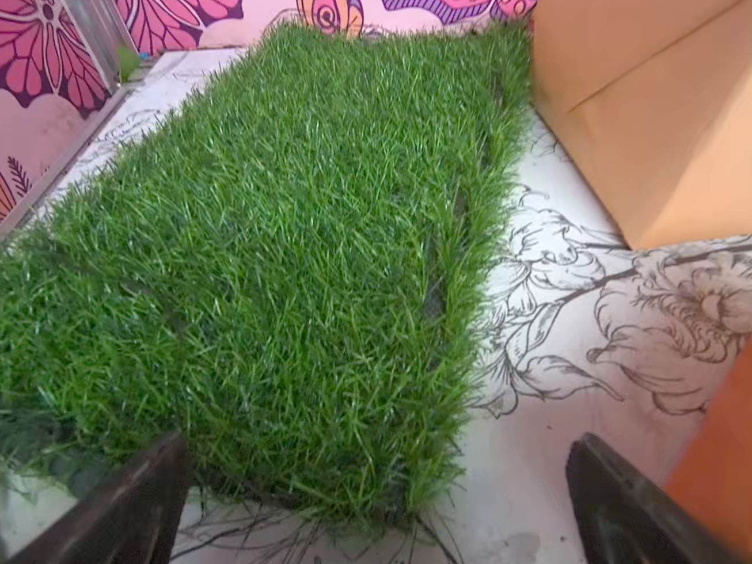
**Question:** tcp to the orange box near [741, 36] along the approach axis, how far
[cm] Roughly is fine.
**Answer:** around 9cm

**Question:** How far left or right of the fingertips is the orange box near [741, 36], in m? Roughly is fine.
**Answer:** 0.13m to the right

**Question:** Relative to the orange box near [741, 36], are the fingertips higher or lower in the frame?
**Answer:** lower

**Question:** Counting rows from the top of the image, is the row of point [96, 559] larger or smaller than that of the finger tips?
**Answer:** larger

